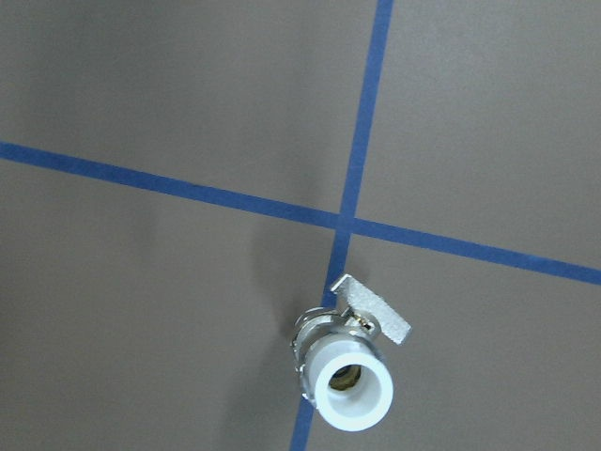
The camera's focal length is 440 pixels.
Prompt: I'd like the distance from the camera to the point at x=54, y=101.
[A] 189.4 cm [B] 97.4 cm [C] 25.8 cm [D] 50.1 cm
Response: C

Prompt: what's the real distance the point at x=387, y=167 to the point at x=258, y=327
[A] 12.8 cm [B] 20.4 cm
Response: A

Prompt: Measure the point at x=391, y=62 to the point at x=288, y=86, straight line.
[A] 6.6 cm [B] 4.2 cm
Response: A

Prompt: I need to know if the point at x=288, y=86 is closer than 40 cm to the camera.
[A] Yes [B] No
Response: A

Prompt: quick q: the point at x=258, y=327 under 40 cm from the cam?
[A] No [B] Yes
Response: B

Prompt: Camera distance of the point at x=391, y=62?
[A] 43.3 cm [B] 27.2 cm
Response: B

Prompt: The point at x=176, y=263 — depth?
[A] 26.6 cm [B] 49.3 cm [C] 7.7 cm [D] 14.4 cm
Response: A

